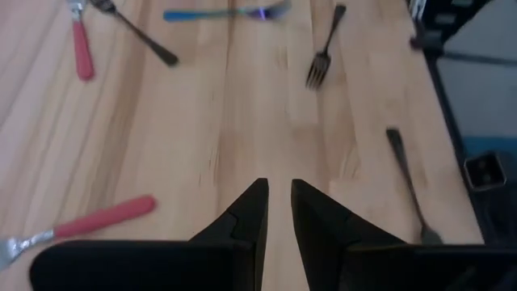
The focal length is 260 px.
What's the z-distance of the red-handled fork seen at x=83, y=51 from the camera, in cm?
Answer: roughly 36.0 cm
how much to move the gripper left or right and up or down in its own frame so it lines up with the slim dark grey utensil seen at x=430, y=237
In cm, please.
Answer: right: 19.4 cm and down: 15.2 cm
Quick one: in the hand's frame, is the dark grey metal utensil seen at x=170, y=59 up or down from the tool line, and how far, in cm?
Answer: up: 4.7 cm
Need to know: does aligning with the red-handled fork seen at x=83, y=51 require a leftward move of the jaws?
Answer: yes
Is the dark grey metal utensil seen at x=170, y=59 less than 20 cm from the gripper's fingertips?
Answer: no
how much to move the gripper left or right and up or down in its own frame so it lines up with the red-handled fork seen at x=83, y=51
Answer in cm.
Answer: left: 25.7 cm and up: 5.9 cm
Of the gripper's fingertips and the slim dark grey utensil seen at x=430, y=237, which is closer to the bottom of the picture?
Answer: the slim dark grey utensil seen at x=430, y=237
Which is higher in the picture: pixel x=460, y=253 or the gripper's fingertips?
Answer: the gripper's fingertips
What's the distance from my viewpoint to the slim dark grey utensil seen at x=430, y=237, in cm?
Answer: roughly 31.2 cm
